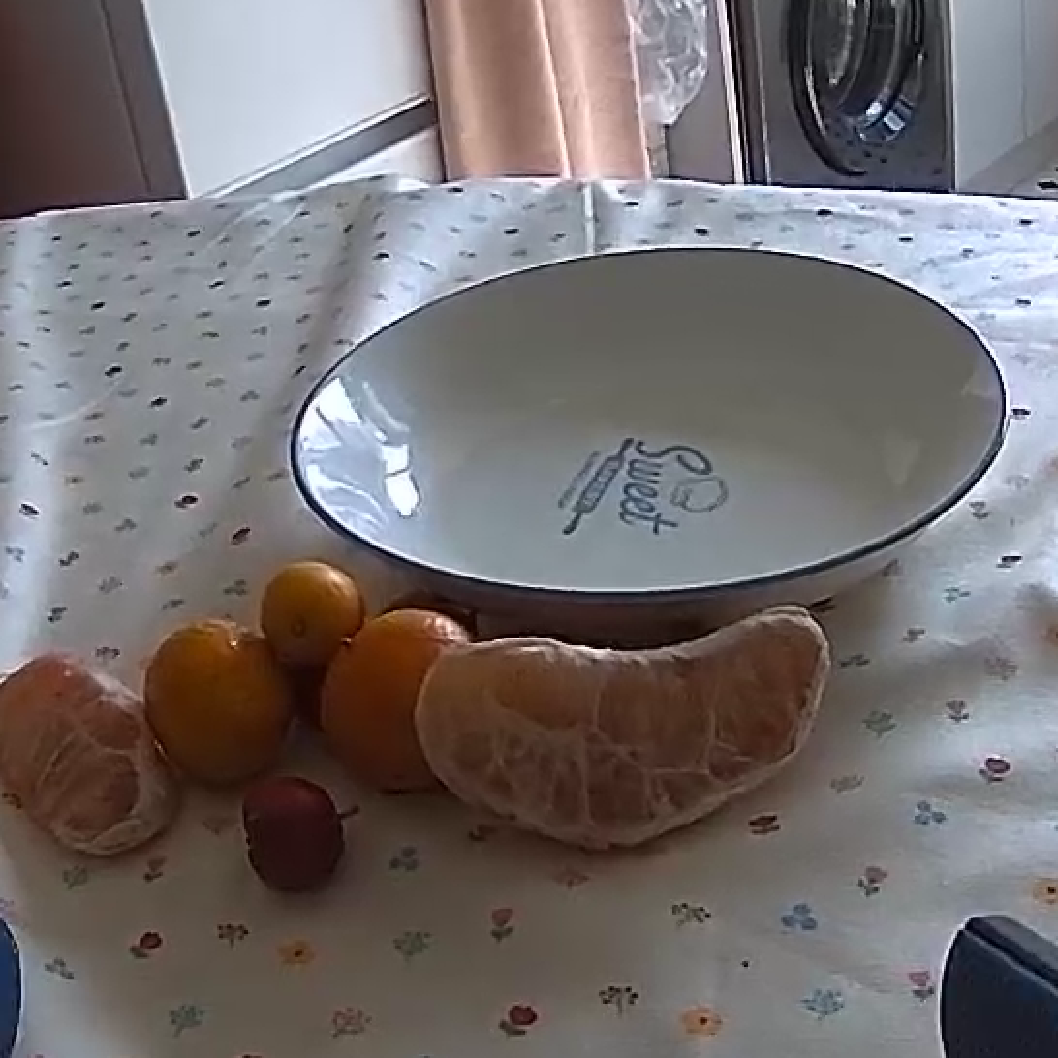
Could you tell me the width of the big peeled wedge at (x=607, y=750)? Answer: 42 millimetres
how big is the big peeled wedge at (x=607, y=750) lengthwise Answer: 87 millimetres
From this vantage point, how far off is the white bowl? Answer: 452 millimetres
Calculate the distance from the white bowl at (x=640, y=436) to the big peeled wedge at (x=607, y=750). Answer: 166 millimetres
